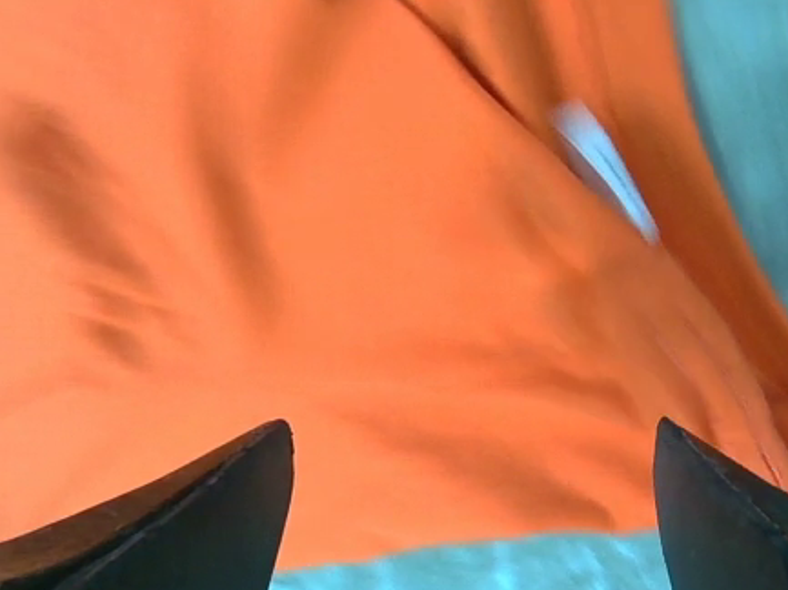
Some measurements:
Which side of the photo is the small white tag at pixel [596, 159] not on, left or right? Left
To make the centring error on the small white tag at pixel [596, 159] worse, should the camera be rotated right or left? Left
